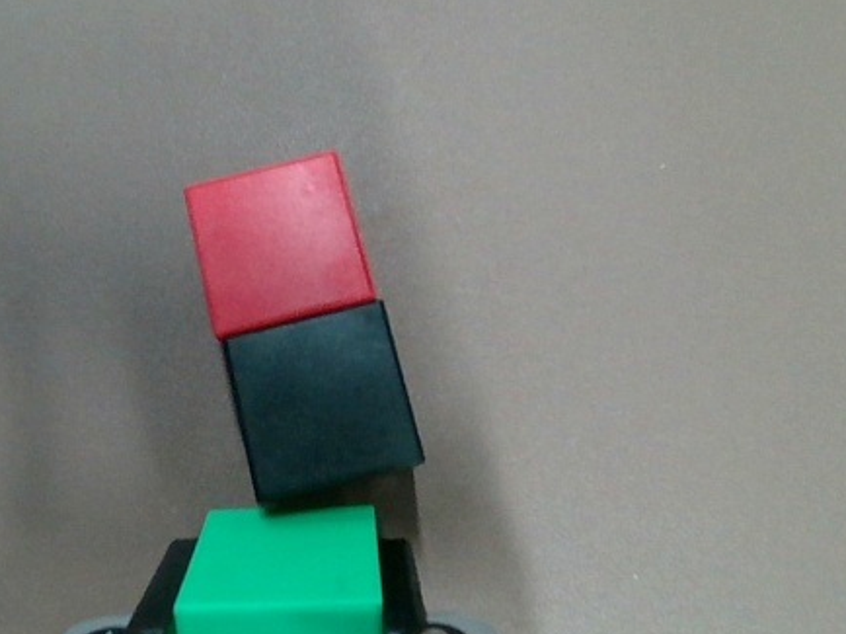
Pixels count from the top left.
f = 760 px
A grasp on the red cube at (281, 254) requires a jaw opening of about 33 mm.
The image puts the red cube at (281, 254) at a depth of 153 mm.
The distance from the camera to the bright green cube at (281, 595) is 128 mm.
